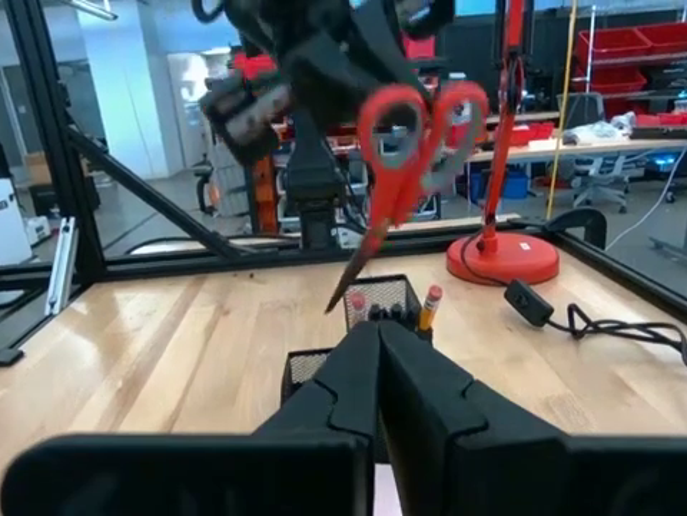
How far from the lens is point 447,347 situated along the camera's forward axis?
465mm

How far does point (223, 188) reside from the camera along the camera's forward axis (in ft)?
8.93

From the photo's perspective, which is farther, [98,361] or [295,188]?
[295,188]

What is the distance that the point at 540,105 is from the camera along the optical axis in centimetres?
393.1

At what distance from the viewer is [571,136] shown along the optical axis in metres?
2.35

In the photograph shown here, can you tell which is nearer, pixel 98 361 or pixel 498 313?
pixel 98 361

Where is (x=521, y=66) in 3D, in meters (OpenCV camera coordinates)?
(0.164, -0.176, 0.431)

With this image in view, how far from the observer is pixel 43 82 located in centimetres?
60.8

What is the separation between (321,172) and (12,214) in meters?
3.14

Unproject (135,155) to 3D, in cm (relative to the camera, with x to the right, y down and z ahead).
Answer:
(-224.7, -110.2, 489.9)

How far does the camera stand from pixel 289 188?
2.261 feet

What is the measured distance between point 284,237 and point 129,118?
4.79m

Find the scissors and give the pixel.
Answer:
(401,144)

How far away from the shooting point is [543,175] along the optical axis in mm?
3921

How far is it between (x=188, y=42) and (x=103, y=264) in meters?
4.91

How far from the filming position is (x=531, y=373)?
41.4 cm

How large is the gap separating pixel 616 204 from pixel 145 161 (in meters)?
4.52

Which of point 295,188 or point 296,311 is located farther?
point 295,188
